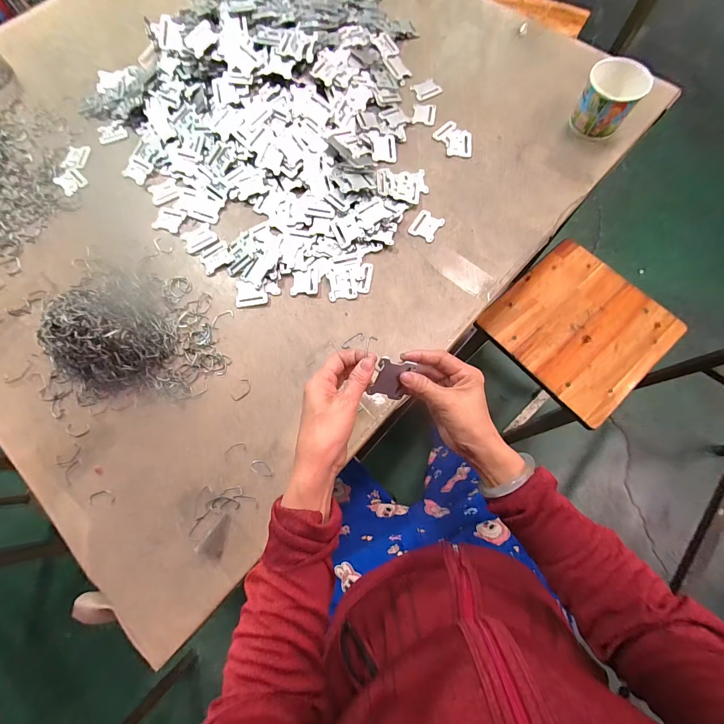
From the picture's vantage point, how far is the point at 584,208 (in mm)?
1362

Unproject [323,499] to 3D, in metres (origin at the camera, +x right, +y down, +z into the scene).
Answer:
(-0.036, 0.129, 0.308)

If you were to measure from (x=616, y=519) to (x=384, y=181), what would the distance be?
130.0 centimetres

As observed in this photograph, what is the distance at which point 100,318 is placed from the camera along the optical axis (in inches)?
17.25

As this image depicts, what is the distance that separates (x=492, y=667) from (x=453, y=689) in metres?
0.03

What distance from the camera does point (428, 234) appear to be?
536 millimetres

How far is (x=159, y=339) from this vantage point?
49.0cm

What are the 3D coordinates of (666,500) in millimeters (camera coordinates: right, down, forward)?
(1065, 484, 1152)

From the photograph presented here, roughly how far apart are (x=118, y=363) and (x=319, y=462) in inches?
13.92

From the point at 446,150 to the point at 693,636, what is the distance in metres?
0.68

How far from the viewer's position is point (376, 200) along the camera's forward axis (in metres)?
0.54

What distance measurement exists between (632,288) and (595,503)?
838mm

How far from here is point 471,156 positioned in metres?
0.58

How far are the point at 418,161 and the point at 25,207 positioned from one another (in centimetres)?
70.1

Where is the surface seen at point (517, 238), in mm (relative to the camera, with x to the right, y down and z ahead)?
(251, -200, 532)

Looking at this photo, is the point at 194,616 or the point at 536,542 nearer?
the point at 536,542

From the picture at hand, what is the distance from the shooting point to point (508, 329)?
654 mm

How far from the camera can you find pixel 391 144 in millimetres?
588

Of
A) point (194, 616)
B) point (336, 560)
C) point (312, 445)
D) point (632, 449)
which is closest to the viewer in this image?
point (312, 445)

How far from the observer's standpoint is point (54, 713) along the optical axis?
40.20 inches

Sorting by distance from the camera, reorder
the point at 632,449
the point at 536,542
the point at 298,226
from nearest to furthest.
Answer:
the point at 536,542
the point at 298,226
the point at 632,449

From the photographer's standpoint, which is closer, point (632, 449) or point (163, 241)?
point (163, 241)

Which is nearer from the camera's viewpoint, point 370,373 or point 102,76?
point 370,373
